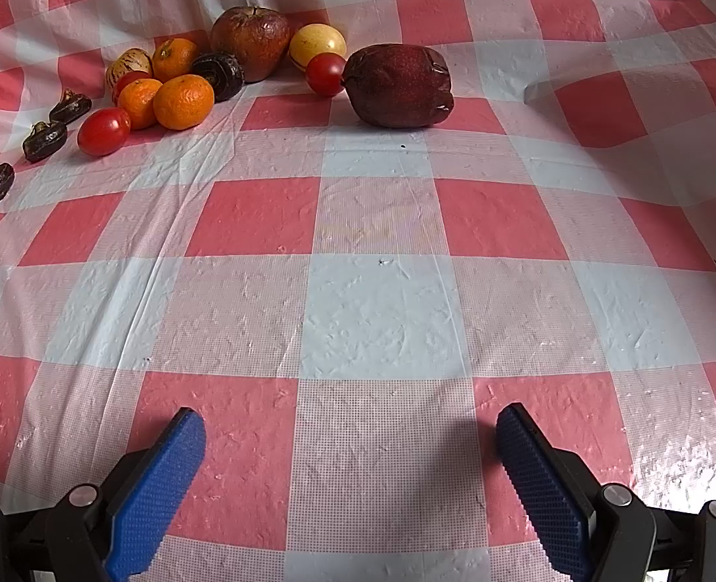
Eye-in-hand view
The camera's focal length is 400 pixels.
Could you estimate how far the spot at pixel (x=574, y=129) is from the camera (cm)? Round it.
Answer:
Roughly 24 centimeters.
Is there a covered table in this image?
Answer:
Yes.
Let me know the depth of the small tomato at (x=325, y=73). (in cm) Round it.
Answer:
Roughly 25 centimeters.
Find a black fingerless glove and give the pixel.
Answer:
No black fingerless glove visible.
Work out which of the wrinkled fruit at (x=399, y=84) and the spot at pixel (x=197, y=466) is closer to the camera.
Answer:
The spot at pixel (x=197, y=466).
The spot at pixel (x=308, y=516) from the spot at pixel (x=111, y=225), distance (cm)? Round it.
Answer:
Roughly 17 centimeters.
